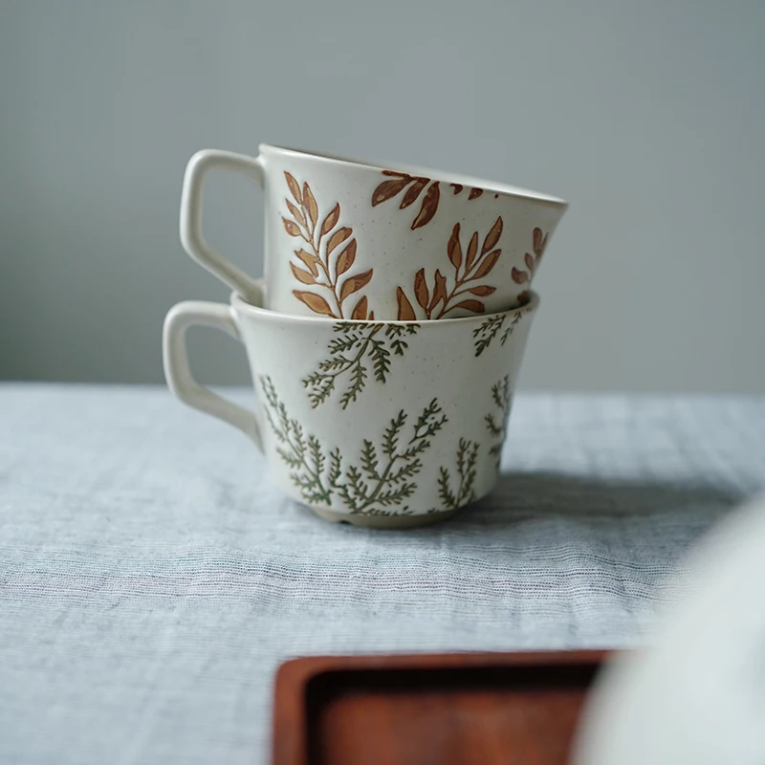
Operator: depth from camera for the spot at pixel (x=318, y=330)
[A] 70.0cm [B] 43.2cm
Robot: B
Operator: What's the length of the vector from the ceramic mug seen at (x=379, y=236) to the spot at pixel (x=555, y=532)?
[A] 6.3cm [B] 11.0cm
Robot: B
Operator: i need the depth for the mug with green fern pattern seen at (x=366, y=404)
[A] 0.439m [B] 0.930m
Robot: A
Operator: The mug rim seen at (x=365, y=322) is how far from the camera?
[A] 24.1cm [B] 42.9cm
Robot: B
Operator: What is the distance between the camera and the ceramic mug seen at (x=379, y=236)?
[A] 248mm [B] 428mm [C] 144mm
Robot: B
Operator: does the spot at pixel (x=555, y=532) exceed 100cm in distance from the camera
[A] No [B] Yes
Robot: A
